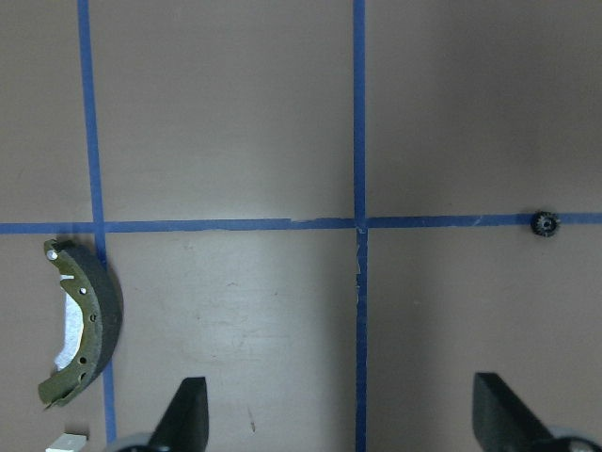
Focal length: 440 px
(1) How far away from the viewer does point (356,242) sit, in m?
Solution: 0.393 metres
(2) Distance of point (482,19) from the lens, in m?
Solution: 0.368 metres
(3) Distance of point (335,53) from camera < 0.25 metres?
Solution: No
